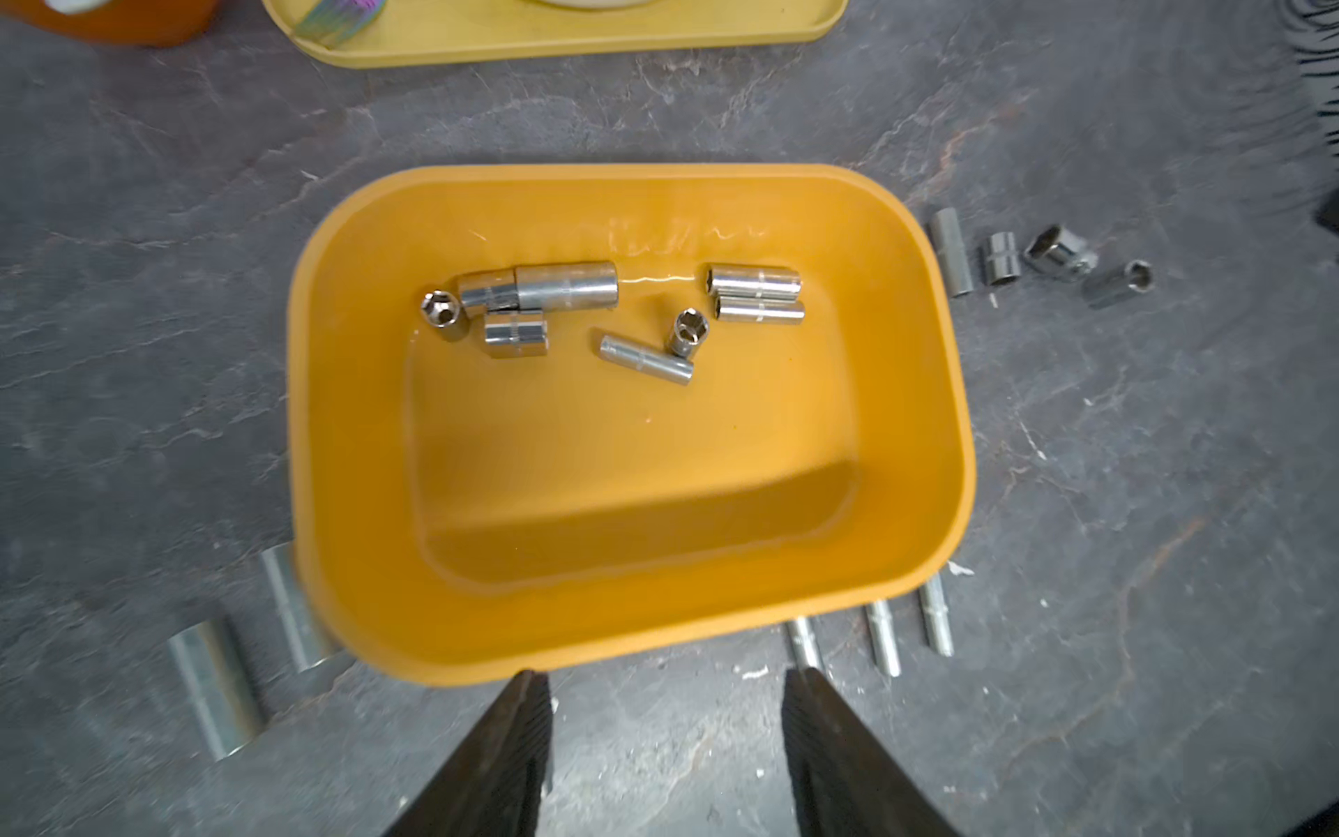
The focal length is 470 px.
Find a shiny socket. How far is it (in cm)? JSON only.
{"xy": [625, 353], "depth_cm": 22.4}
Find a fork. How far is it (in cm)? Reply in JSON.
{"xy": [337, 27], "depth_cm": 22.4}
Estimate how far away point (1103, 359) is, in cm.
29.2
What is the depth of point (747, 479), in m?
0.237
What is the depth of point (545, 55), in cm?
24.5
